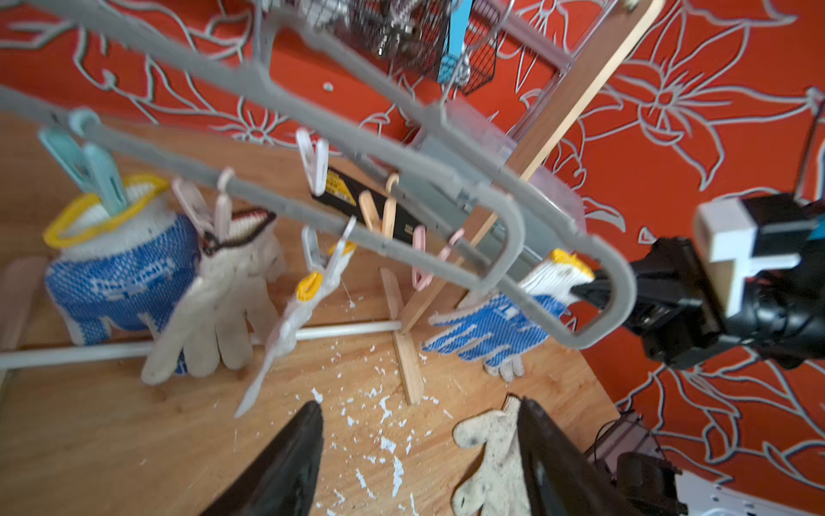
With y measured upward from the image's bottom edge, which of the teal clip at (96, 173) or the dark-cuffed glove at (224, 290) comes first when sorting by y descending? the teal clip
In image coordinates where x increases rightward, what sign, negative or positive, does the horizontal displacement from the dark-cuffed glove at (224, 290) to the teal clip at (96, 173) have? negative
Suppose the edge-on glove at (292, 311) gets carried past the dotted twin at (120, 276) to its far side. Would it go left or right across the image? left
